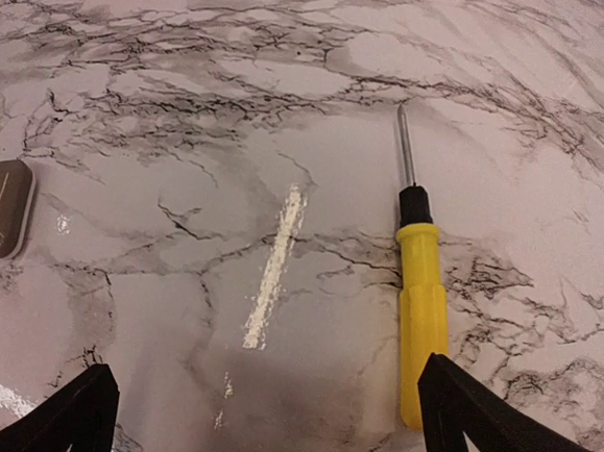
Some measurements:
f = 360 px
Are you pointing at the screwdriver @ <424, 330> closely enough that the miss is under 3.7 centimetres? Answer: No.
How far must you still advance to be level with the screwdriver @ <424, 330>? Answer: 2.3 centimetres.
